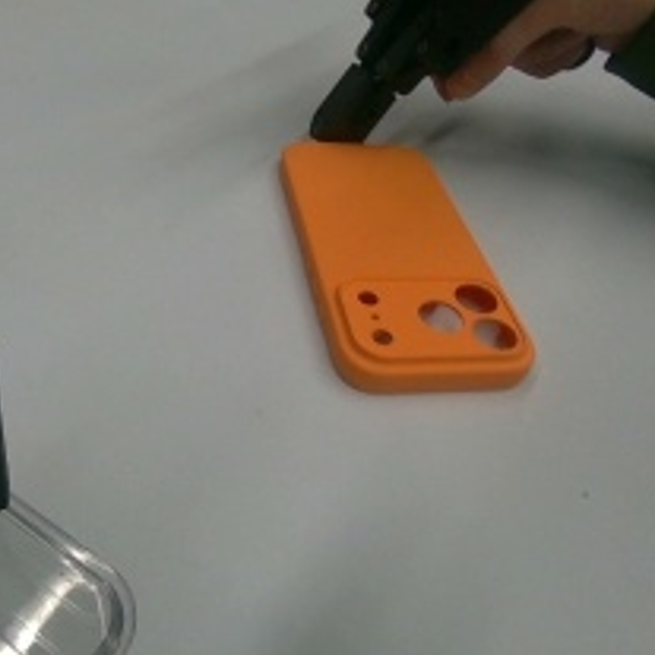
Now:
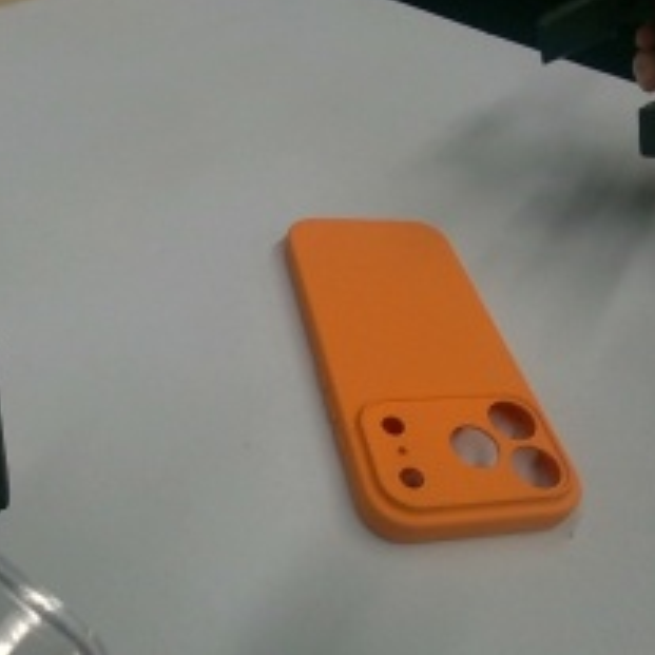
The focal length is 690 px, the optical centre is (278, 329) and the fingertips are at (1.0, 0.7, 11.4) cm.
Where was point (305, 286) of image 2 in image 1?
[295, 195]
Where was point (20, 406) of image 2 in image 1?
[30, 385]
